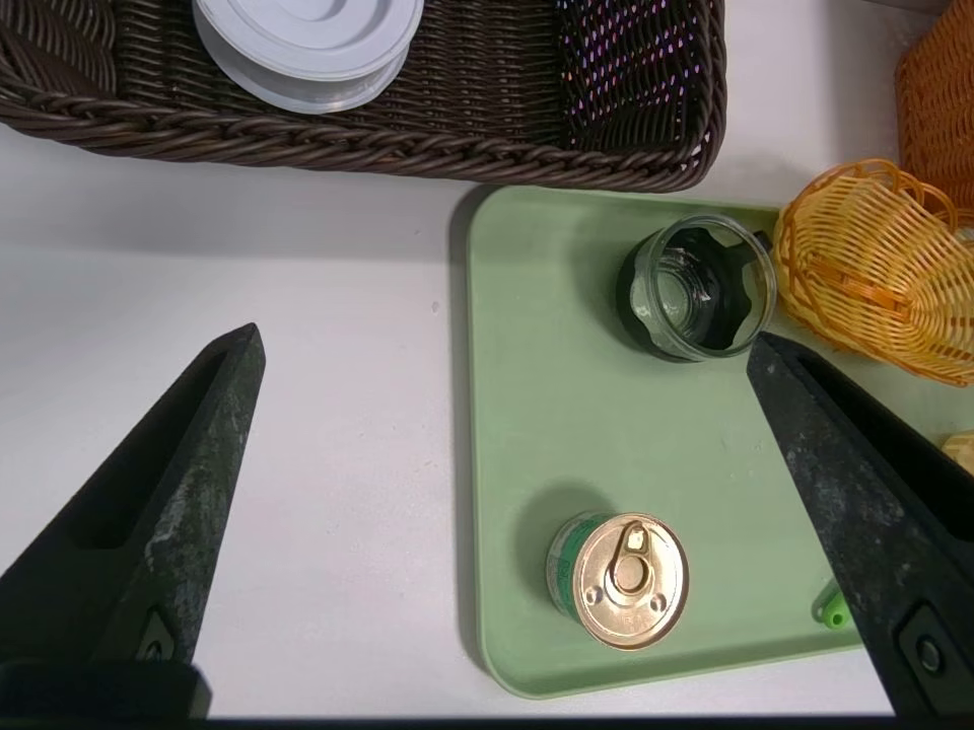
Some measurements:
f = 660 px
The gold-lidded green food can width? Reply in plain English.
It measures about 0.070 m.
